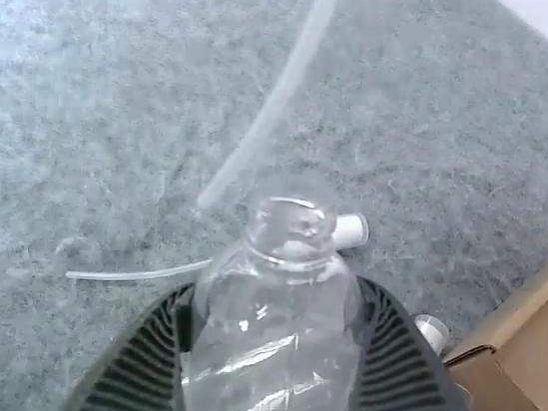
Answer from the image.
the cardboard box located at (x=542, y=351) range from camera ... 25 centimeters
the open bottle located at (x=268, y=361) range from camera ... 12 centimeters
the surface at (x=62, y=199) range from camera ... 23 centimeters
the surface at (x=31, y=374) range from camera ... 19 centimeters
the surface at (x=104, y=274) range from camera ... 22 centimeters
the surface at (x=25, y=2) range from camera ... 30 centimeters
